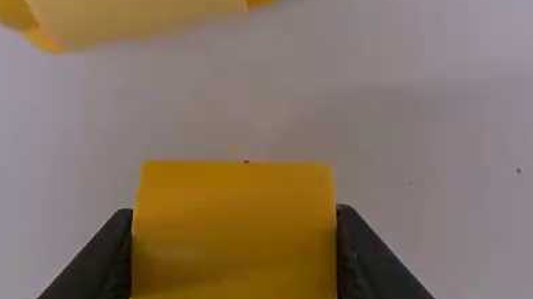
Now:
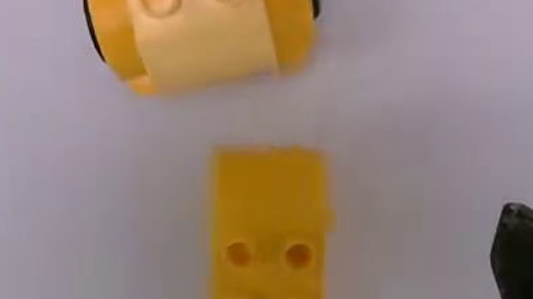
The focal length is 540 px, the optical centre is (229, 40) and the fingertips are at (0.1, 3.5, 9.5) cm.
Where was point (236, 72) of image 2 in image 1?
[184, 16]
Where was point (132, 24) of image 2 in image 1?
out of view
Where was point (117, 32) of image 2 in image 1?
out of view
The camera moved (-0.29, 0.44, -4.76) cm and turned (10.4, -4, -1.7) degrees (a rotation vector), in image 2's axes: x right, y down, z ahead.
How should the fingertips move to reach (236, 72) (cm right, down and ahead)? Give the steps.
Match in image 1: (184, 16)
Lens distortion: small
Without the rotation = (184, 16) rotated by (-10.4, 4, 1.7) degrees = (221, 114)
Shift in y = 114 − 72 = 42 px
Pixels from centre = 114 − 40 = 74 px
Depth = (focal length × move down − pixels from centre × move ahead) / shift = (540 × 0.44 − 74 × (-4.76)) / 42 = (237.6 − (-352.24)) / 42 = 589.84 / 42 = 14.0 cm
Right of the camera = (x − centre x) × depth / focal length = (236 − 229) × 14.0 / 540 = 0.2 cm
Down from the camera = (y − centre y) × depth / focal length = (72 − 40) × 14.0 / 540 = 0.8 cm
Offset = (right, down, depth) − fingertips = (0.2, 0.8, 14.0) − (0.1, 3.5, 9.5) = (0.1, -2.7, 4.5) cm
Between the fingers? no
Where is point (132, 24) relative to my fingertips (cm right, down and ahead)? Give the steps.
Match in image 1: out of view, so can't triangulate
Estimated depth ≈ 12.6 cm
Right of the camera = (x − centre x) × depth / focal length = (132 − 229) × 12.6 / 540 = -2.3 cm
Down from the camera = (y − centre y) × depth / focal length = (24 − 40) × 12.6 / 540 = -0.4 cm
Offset = (right, down, depth) − fingertips = (-2.3, -0.4, 12.6) − (0.1, 3.5, 9.5) = (-2.4, -3.9, 3.1) cm
Between the fingers? no
